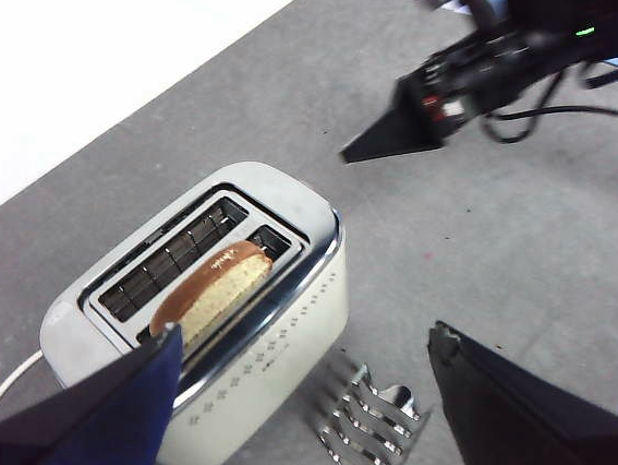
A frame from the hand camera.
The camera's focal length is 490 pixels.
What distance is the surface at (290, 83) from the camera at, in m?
0.826

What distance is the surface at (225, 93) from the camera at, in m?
0.827

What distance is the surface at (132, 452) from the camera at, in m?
0.100

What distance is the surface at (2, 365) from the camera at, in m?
0.574

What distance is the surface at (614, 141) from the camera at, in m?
0.681

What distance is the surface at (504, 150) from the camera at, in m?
0.693

